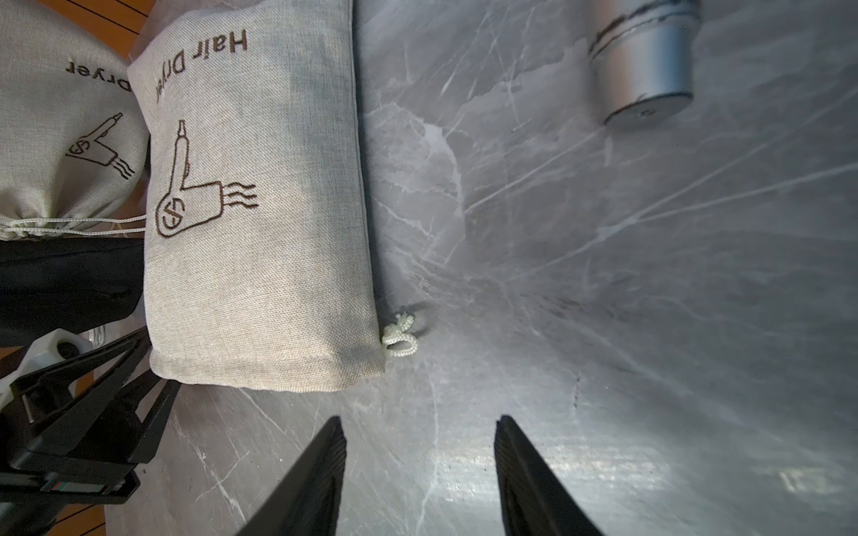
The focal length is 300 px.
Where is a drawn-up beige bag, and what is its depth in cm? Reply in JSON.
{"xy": [260, 306], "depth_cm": 15.4}
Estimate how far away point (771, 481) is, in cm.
9.9
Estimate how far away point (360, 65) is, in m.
0.194
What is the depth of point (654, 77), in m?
0.094
